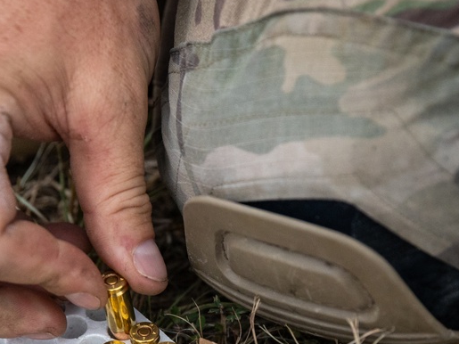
Input: Looking at this photo, what's the depth of point <429, 220>?
Output: 448mm
Input: How far away does the brass cartridge located at <118, 306> sit from the point where this was shot?
Output: 484mm
Input: Judging from the image, how far is the brass cartridge located at <118, 306> from point <242, 166>?
Output: 67mm
Input: Compute the depth of point <110, 35> in camera coordinates.
Output: 485mm
